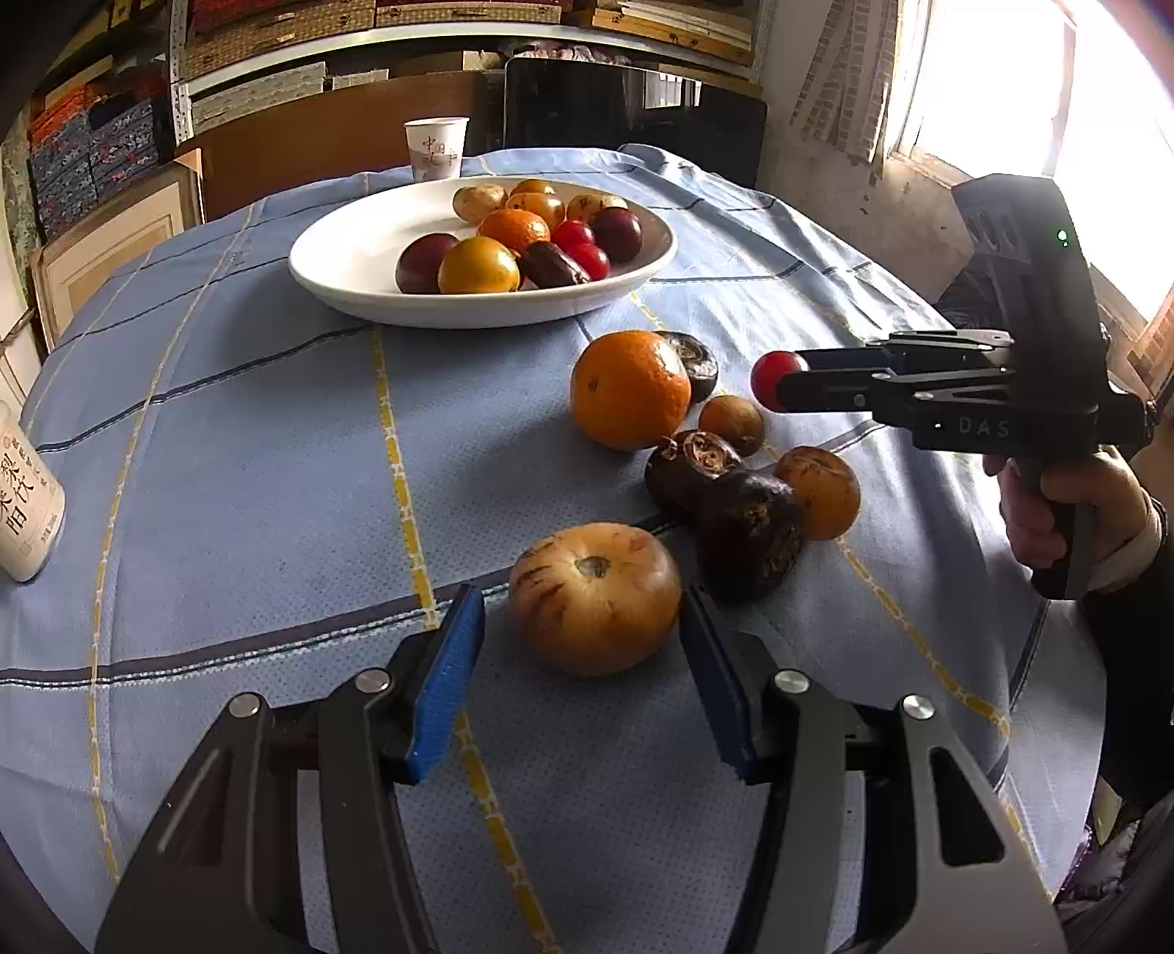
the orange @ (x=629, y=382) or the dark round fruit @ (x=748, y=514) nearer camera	the dark round fruit
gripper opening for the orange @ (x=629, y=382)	1.8 in
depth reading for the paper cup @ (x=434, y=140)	14.2 in
